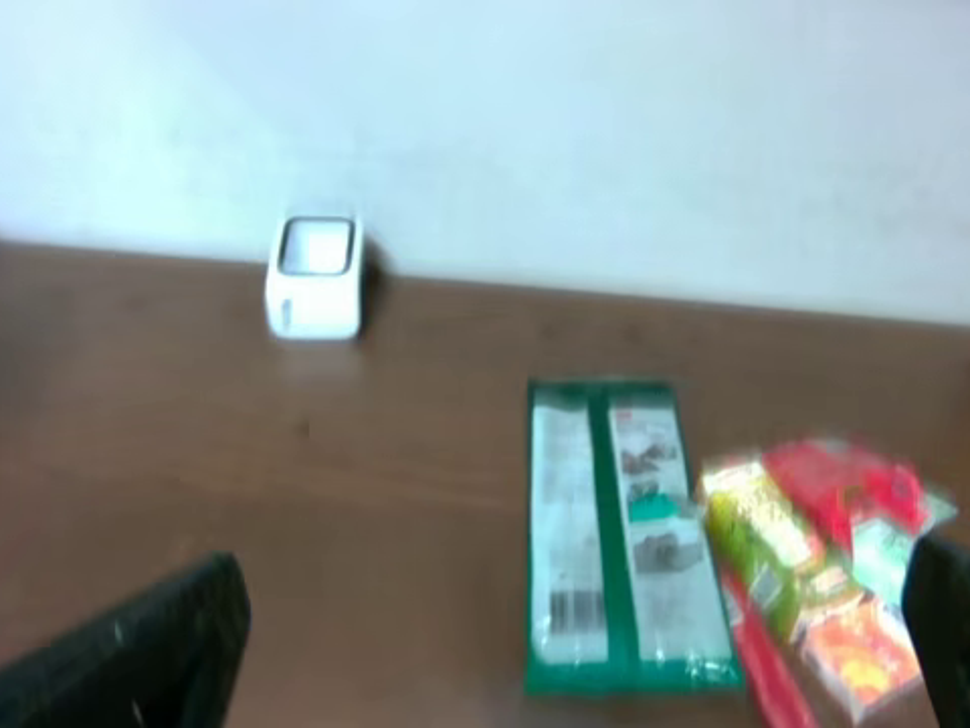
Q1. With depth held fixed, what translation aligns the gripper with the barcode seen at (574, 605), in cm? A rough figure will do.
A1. Shift 1 cm right and 26 cm down.

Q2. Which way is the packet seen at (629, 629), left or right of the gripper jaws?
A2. My answer: right.

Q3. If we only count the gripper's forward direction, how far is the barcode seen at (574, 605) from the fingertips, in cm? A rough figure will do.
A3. Close to 26 cm.

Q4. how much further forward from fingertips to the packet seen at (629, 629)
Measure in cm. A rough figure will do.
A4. Roughly 24 cm ahead of the tips.

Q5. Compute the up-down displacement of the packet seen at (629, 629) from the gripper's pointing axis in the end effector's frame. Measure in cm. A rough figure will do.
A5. Just 27 cm down.

